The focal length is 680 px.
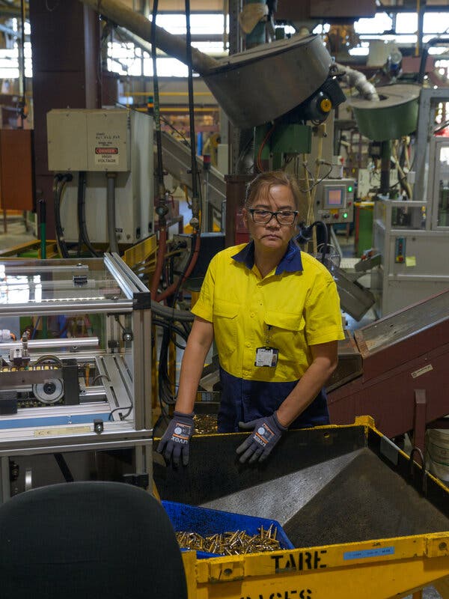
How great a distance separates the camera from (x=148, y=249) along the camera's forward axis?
4.60 metres

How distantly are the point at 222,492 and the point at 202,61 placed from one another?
3004mm

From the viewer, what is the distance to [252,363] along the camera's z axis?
2070mm

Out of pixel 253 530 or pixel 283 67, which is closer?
pixel 253 530

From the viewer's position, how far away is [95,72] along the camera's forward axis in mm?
5574

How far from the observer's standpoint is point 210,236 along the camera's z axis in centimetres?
454

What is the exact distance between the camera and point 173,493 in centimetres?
217

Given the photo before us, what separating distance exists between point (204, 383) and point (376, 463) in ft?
4.83

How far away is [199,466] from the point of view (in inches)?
83.7

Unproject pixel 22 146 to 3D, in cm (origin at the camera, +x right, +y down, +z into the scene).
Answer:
(-148, -112, 501)

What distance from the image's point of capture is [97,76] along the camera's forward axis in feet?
18.5

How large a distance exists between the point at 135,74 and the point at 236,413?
1424 cm

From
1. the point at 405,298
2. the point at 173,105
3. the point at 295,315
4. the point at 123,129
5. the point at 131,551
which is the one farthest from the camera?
the point at 173,105

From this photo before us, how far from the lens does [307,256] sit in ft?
6.84

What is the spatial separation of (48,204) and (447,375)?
3.47m

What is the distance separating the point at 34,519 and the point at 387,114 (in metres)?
5.77

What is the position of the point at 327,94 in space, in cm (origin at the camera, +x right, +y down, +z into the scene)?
(54, -108, 362)

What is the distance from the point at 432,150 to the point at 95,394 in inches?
169

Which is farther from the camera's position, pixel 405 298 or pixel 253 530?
pixel 405 298

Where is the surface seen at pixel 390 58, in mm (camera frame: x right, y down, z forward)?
(2017, -2927, 8328)

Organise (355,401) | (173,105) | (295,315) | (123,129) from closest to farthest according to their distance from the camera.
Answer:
(295,315), (355,401), (123,129), (173,105)

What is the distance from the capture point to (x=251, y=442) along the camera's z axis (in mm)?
2035

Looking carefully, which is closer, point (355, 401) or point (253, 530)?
point (253, 530)
